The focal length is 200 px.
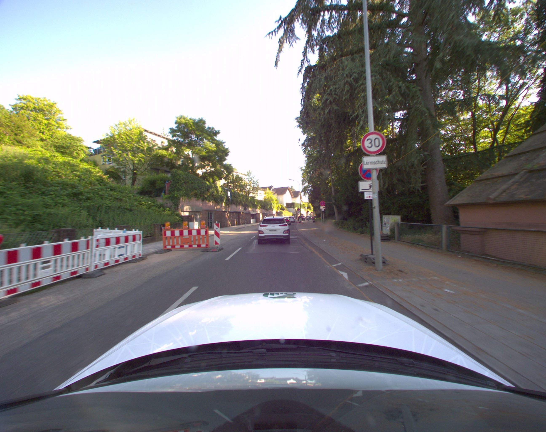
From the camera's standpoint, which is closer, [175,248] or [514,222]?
[514,222]

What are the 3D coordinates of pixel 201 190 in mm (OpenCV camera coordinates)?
(-8802, -2818, 23945)

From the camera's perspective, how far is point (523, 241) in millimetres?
5573

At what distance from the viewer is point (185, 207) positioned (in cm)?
2073

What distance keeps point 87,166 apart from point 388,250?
2928 cm

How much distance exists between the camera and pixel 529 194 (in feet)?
17.0

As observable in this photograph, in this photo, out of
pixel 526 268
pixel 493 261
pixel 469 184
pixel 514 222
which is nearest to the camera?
pixel 526 268

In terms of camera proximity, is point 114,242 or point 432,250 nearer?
point 114,242

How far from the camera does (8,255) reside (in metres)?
3.95

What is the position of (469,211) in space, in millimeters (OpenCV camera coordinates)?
(6489, -118, 6885)

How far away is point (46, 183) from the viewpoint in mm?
13248

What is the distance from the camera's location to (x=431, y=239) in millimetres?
7290

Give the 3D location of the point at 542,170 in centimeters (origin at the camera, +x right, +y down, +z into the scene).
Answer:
(726, -118, 559)

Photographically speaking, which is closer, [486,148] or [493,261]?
[493,261]

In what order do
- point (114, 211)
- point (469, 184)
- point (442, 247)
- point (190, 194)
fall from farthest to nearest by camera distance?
1. point (190, 194)
2. point (114, 211)
3. point (469, 184)
4. point (442, 247)

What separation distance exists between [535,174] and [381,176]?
4938mm

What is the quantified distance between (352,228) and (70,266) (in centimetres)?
1467

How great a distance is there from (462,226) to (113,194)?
22.4 m

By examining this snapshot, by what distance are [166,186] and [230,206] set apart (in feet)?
42.6

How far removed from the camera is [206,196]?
25.1 m

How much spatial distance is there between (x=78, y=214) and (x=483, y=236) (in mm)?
18660

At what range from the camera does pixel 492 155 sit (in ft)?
31.6

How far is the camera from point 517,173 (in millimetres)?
6085
